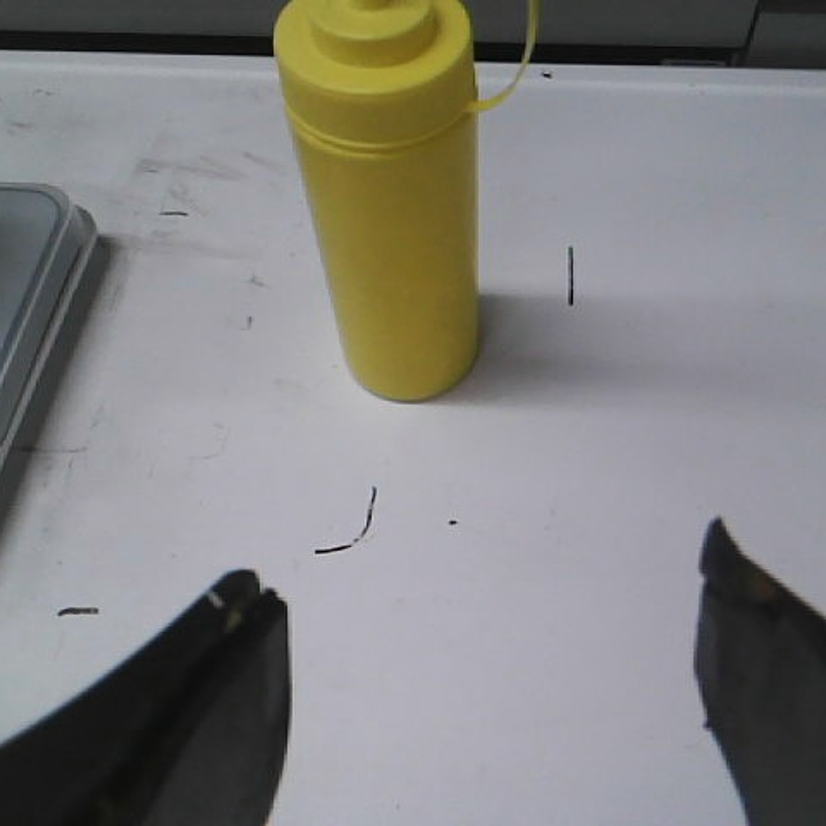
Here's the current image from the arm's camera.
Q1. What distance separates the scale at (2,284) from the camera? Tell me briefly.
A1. 37.2 centimeters or so.

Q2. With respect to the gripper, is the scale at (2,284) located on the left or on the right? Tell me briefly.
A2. Left for the scale at (2,284).

